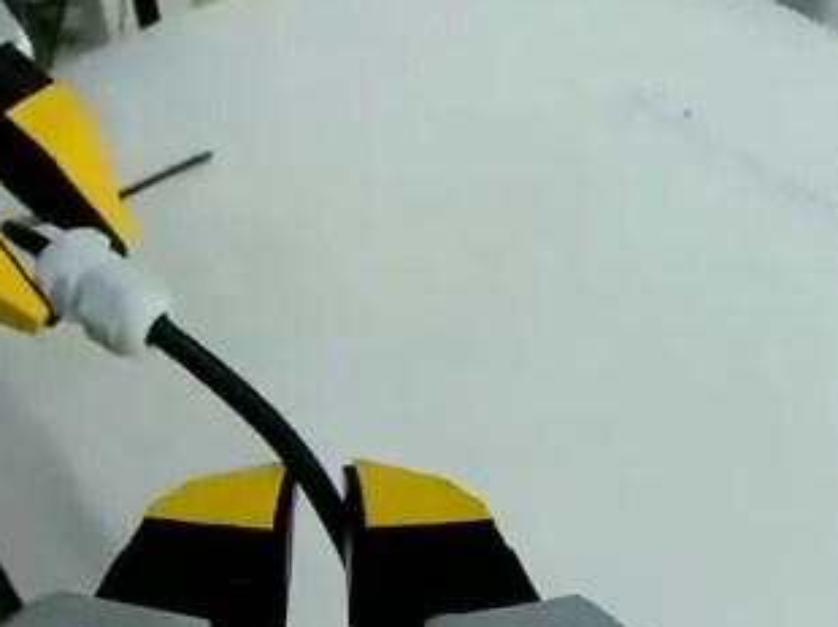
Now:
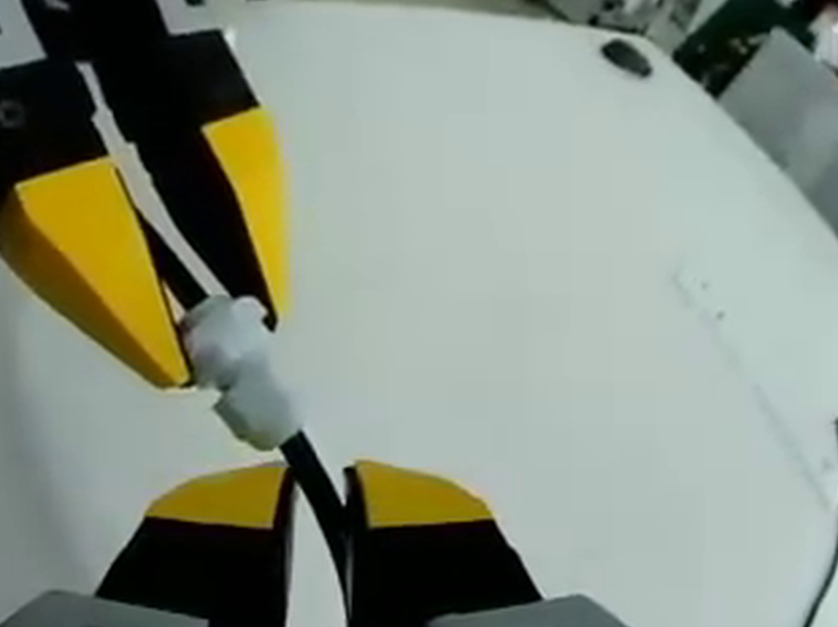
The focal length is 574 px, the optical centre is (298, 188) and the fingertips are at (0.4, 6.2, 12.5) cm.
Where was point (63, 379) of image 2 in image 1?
[62, 404]
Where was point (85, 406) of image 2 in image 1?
[85, 419]
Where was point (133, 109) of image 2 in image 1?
out of view
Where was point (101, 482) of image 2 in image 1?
[117, 480]
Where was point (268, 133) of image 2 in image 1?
[72, 99]
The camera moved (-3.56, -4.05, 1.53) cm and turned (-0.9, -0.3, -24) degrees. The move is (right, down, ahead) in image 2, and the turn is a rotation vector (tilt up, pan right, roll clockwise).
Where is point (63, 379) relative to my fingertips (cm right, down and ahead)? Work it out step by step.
Match in image 1: (62, 404)
Lens distortion: too large to triangulate
Depth by eye ≈ 25.8 cm
Right of the camera ≈ -11.7 cm
Down from the camera ≈ 9.5 cm
From the fingertips = (right, down, depth) − fingertips = (-11.7, 9.5, 25.8) − (0.4, 6.2, 12.5) = (-12.1, 3.3, 13.3) cm
Between the fingers? no
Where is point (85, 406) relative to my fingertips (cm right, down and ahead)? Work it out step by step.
Match in image 1: (85, 419)
Lens distortion: too large to triangulate
Depth by eye ≈ 25.1 cm
Right of the camera ≈ -10.3 cm
Down from the camera ≈ 10.6 cm
From the fingertips = (right, down, depth) − fingertips = (-10.3, 10.6, 25.1) − (0.4, 6.2, 12.5) = (-10.7, 4.4, 12.6) cm
Between the fingers? no
